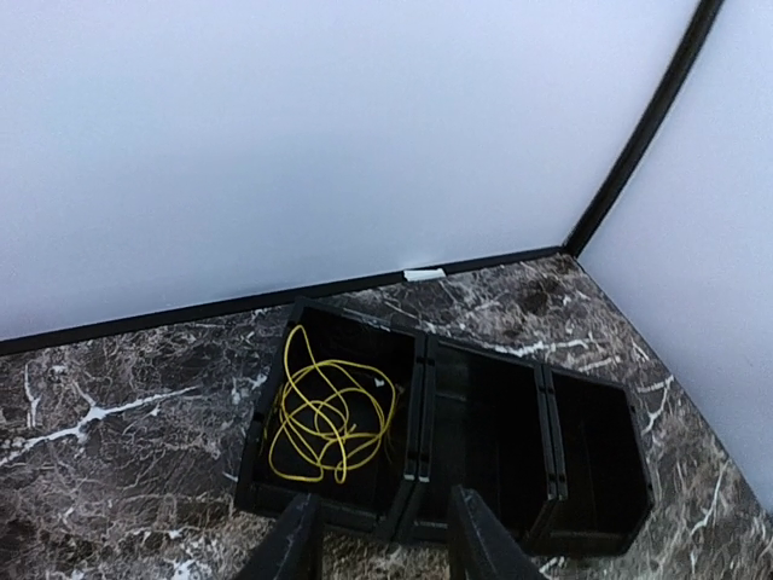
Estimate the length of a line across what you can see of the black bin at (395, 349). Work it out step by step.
Actual span: about 12.1 cm
Opposite edges: (257, 400), (418, 443)
Span in the image = sqrt((418 - 257)^2 + (443 - 400)^2) = 167 px
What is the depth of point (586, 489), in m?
0.371
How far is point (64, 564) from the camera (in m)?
0.206
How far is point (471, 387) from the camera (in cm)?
40.4
